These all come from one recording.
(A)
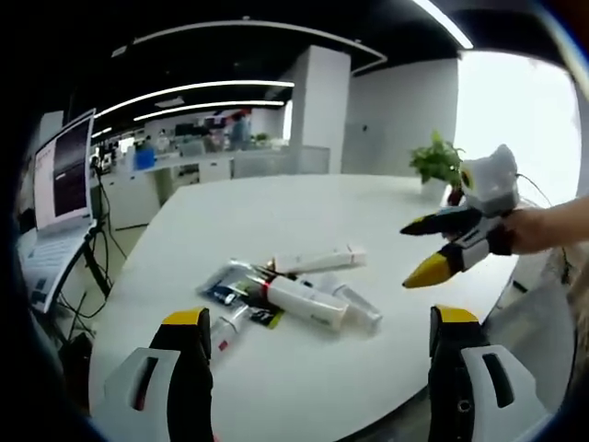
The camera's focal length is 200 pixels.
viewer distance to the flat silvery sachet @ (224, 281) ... 32cm
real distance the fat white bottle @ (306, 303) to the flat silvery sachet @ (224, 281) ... 17cm
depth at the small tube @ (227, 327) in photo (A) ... 21cm
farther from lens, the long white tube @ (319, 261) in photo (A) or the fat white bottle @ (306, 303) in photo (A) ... The long white tube
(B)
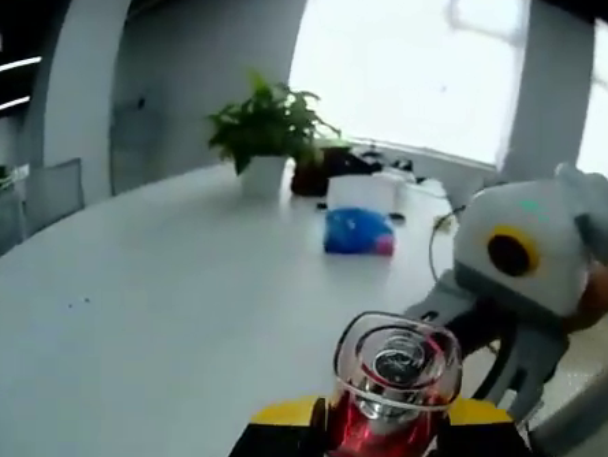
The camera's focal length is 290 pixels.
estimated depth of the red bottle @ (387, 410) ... 8cm
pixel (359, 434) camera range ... 8cm
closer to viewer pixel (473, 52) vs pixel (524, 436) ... Pixel (524, 436)
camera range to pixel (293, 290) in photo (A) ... 27cm
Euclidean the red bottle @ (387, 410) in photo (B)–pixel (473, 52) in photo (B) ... 233cm
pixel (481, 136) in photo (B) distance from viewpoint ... 176cm
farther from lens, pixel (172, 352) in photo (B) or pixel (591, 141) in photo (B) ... Pixel (591, 141) in photo (B)
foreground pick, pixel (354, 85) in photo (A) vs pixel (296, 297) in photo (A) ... Pixel (296, 297) in photo (A)
